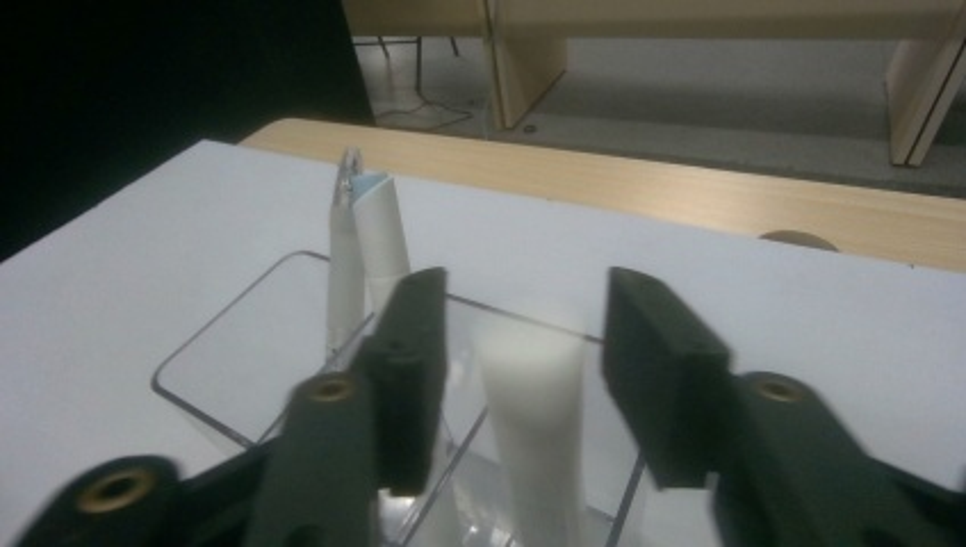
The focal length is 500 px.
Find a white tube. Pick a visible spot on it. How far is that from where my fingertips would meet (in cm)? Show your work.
Where the fingertips would meet: pixel (521, 302), depth ~ 11.2 cm
White tube: pixel (374, 188), depth ~ 13.5 cm
Ahead = object depth - fingertip depth = 13.5 - 11.2 = 2.3 cm
Right of the fingertips ~ -3.8 cm
Down from the fingertips ~ -3.0 cm
Straight-line distance = sqrt(ahead**2 + right**2 + down**2) = sqrt(2.3**2 + (-3.8)**2 + (-3.0)**2) = 5.4 cm
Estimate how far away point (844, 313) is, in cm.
23.8
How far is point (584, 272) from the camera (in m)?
0.29
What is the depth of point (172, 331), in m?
0.31
